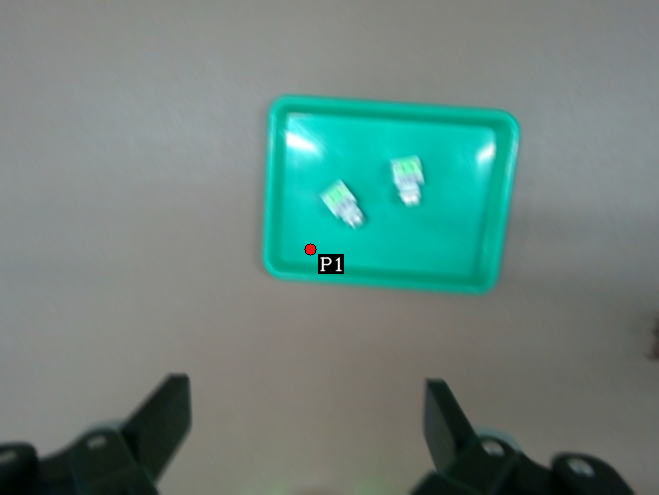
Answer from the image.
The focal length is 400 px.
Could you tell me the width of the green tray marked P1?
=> 33.9cm.
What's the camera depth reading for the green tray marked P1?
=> 59.7cm.
